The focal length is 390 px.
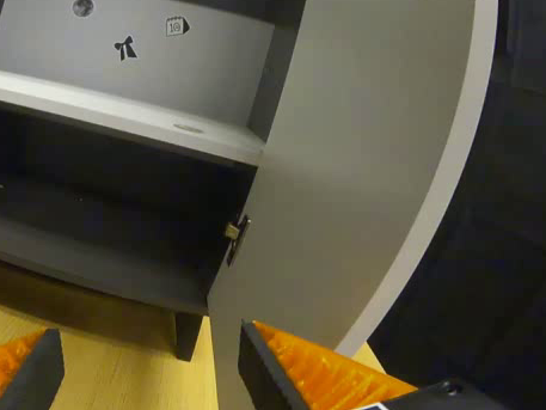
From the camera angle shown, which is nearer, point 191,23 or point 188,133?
point 188,133

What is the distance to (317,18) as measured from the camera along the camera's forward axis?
0.318 meters

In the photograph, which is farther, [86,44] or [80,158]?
[80,158]

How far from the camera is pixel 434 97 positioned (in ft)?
0.547

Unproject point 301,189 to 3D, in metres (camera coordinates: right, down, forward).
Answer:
(0.023, -0.013, 0.305)

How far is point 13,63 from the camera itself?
49.7cm

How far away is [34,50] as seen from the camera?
0.498m

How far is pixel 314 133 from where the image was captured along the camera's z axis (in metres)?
0.299

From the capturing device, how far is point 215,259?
583 mm

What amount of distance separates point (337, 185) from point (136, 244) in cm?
39.8

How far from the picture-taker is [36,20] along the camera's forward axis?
1.572ft

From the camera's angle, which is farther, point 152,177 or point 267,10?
point 152,177

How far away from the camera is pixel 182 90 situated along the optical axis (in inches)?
23.02

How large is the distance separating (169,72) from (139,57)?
0.187 ft

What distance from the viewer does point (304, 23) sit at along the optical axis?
0.348 metres

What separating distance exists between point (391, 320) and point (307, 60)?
0.919 meters

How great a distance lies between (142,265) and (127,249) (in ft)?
0.145

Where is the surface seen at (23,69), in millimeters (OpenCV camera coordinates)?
(-411, -261, 506)

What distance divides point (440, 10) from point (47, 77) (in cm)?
60.5

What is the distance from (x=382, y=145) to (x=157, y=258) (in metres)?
0.425

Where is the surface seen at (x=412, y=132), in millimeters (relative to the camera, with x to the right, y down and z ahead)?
(73, -38, 181)

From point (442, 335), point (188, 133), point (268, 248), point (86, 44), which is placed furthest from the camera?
point (442, 335)

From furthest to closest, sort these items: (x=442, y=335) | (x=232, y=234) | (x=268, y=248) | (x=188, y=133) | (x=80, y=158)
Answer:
(x=442, y=335)
(x=80, y=158)
(x=232, y=234)
(x=188, y=133)
(x=268, y=248)
